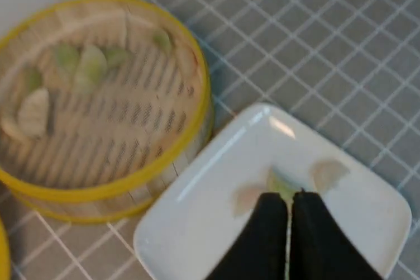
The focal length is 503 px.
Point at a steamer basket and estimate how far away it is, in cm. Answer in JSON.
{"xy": [87, 186], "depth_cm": 54.3}
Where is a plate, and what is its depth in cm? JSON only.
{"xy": [188, 232], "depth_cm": 54.6}
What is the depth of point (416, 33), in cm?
70.7
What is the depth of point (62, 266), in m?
0.530
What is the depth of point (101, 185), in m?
0.503
